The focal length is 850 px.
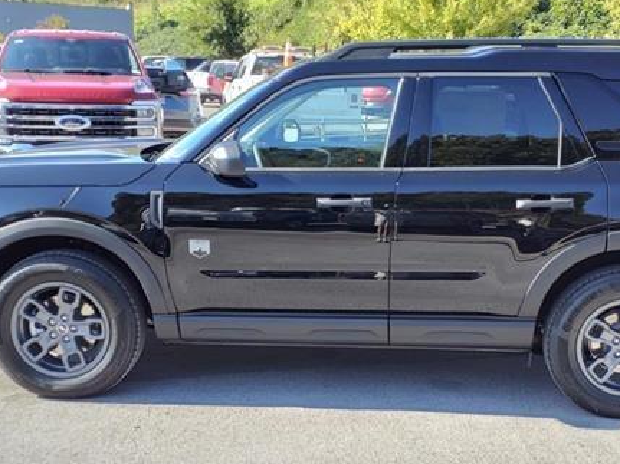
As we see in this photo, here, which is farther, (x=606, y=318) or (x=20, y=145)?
(x=20, y=145)

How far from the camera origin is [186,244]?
182 inches

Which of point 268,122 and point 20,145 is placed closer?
point 268,122

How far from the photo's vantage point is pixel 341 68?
467 centimetres

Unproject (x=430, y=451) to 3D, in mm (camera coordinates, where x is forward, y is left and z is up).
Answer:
(4119, -591, -1078)

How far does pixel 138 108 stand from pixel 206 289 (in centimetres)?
621

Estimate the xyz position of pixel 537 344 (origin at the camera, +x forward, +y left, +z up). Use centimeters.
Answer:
(470, -127, -63)

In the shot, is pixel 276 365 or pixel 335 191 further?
pixel 276 365

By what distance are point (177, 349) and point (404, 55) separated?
243cm

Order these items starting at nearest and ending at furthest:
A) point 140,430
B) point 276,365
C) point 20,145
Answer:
point 140,430 → point 276,365 → point 20,145

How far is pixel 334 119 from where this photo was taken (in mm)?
4649

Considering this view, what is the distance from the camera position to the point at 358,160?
4584 mm

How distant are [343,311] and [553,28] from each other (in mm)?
35616

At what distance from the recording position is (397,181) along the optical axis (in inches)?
177

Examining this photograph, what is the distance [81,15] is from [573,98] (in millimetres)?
66863

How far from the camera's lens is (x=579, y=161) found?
446 centimetres

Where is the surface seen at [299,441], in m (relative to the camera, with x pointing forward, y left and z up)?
(4.25, 0.05, -1.05)

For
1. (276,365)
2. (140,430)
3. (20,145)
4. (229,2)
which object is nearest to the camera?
(140,430)

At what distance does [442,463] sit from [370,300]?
977mm

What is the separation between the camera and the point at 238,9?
2241 inches

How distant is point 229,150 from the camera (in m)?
4.45

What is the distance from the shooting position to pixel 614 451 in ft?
13.5

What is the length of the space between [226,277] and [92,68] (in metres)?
7.41
